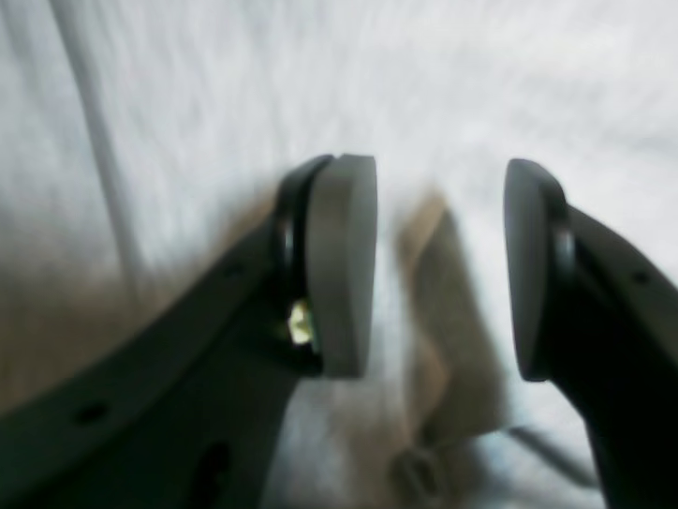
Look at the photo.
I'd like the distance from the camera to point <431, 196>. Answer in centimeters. About 13.6cm.
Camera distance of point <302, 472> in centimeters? About 14.1cm.
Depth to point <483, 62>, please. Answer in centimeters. About 13.4cm.
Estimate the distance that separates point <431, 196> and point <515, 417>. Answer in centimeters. About 6.6cm.
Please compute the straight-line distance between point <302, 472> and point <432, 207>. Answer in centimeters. About 7.8cm.
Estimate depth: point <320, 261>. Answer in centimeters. About 8.9cm.
